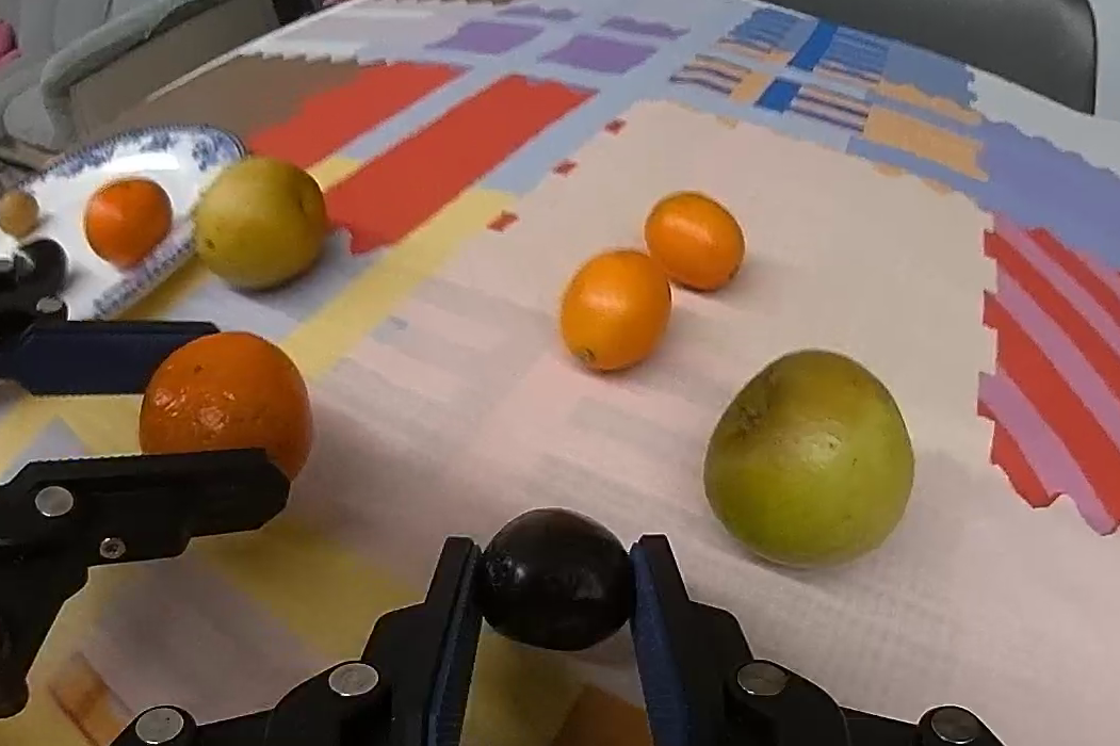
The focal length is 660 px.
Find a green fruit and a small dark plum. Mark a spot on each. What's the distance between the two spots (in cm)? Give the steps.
Green fruit: pixel (808, 460), depth ≈ 12.2 cm
Small dark plum: pixel (553, 576), depth ≈ 10.7 cm
Difference in the image plane ≈ 5.3 cm
Depth difference = 12.2 - 10.7 = 1.5 cm
Distance = √(difference in the image plane² + depth difference²) = √(5.3² + 1.5²) = 5.5 cm
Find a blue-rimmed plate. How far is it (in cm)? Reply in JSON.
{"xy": [180, 157], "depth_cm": 29.9}
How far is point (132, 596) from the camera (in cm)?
14.2
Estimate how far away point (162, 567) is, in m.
0.15
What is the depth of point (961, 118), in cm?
33.8
